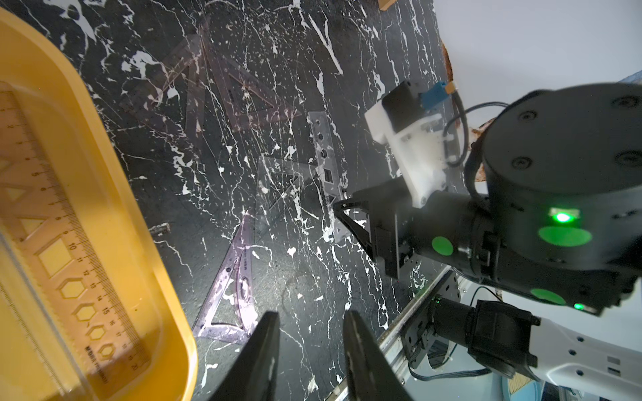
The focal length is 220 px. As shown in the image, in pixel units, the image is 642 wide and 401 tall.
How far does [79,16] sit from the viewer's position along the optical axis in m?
0.166

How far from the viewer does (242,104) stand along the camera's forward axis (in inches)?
9.26

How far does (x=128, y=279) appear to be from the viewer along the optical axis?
17.4cm

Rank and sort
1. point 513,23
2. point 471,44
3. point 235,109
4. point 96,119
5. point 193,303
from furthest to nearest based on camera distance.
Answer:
point 471,44 > point 513,23 > point 235,109 > point 193,303 > point 96,119

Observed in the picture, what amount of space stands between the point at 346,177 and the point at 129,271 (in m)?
0.249

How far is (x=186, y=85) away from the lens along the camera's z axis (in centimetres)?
20.5

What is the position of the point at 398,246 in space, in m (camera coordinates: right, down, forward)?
(0.073, 0.041, 0.193)

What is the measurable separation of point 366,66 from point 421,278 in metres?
0.357

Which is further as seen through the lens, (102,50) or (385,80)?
(385,80)

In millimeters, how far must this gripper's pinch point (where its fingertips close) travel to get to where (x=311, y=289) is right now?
187

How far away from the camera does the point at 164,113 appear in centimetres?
19.5

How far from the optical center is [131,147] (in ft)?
0.593

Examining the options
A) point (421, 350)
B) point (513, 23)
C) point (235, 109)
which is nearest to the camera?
point (235, 109)

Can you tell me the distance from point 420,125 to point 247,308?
0.753 feet

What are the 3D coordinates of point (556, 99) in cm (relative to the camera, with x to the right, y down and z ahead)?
(12.1, -4.5, 11.1)

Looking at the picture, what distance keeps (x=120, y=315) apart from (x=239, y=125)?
0.180 meters

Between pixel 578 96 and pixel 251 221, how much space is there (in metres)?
0.241

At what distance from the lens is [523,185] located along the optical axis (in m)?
0.100

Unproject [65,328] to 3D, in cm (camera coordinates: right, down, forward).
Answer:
(-17.0, 8.5, 15.3)

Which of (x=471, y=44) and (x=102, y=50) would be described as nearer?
(x=102, y=50)

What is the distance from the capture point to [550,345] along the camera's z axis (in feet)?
0.962

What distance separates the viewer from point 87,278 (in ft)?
0.527

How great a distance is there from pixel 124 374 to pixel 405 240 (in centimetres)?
24.3

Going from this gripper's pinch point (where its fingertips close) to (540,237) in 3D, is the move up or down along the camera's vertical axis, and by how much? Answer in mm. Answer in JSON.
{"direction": "up", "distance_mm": 31}

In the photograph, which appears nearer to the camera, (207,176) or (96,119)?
(96,119)

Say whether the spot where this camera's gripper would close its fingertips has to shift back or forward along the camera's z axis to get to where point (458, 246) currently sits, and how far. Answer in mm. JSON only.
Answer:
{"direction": "forward", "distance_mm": 80}

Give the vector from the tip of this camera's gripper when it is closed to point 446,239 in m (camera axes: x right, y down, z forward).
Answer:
(0.108, -0.018, 0.085)
